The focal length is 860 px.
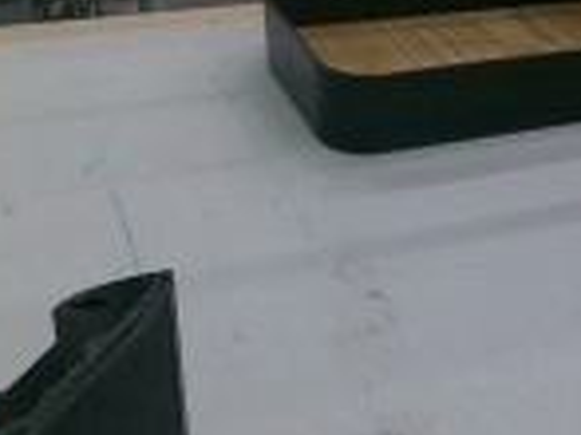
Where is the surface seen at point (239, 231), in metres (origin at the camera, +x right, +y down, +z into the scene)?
(-0.016, 0.005, 0.282)

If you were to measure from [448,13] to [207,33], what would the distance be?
4.53 inches

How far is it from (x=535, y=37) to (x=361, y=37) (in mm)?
82

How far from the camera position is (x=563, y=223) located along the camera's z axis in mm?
284

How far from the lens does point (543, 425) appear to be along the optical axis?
207 millimetres

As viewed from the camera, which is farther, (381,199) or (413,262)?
(381,199)

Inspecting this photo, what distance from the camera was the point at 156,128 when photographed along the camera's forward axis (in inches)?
13.54

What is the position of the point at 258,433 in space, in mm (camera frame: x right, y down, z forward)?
(-7, 53, 209)

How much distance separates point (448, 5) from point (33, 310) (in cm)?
25.0

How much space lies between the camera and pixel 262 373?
226 millimetres

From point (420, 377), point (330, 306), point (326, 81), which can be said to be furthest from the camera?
point (326, 81)

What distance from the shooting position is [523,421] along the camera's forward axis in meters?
0.208

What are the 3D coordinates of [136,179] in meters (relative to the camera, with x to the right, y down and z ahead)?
(-0.052, -0.012, 0.311)

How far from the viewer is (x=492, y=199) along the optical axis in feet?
0.976

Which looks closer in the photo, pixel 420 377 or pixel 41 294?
pixel 420 377

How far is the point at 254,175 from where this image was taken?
1.025ft

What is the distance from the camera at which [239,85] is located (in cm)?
37.7

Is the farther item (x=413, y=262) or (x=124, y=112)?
(x=124, y=112)

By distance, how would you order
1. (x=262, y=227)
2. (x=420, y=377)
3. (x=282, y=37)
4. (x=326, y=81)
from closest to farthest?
(x=420, y=377), (x=262, y=227), (x=326, y=81), (x=282, y=37)

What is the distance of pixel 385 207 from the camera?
29.3cm

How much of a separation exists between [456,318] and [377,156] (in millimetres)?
96

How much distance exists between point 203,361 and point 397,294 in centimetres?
6.1

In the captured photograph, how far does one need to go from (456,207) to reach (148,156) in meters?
0.114
